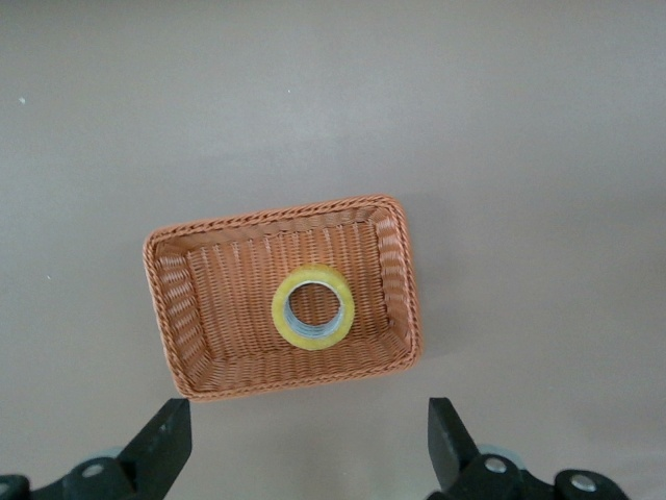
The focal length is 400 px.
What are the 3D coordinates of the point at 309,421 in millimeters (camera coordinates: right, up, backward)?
(-42, -260, -626)

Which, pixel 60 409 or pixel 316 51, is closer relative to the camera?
pixel 316 51

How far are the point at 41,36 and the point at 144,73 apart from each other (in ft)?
0.452

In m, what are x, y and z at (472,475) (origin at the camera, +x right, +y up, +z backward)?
(0.035, -0.056, -0.101)

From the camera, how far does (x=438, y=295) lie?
0.602m

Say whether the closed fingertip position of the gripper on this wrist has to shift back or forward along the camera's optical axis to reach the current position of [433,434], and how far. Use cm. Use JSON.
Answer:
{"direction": "back", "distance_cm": 2.1}

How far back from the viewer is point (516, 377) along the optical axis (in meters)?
0.626

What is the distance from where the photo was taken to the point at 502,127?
0.568m

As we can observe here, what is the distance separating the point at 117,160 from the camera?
0.558m

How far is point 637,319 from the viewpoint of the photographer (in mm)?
618

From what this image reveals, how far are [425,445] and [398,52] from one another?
58.9 cm

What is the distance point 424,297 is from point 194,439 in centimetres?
41.8

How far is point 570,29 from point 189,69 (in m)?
0.525

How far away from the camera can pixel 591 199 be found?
58.8 centimetres

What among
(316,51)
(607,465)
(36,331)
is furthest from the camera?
(607,465)

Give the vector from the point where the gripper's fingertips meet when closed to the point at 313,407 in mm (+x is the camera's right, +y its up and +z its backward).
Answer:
(-25, -175, -459)

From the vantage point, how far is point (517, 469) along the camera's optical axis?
10.2 centimetres

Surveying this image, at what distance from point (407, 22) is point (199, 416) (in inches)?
25.46

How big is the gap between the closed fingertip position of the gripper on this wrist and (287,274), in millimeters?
430

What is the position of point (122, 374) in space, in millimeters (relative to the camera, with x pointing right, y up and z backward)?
(-323, -181, -605)

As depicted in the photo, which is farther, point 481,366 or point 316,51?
point 481,366

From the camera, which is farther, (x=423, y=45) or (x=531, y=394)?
(x=531, y=394)

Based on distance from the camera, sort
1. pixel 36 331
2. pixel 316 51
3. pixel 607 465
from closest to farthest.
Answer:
1. pixel 316 51
2. pixel 36 331
3. pixel 607 465

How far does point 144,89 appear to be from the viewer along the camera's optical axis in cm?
54.5

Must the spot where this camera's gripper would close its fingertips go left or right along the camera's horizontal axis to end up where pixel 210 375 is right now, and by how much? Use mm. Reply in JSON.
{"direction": "left", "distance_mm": 170}

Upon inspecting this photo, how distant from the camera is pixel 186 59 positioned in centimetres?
54.1

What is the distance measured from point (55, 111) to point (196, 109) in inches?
7.52
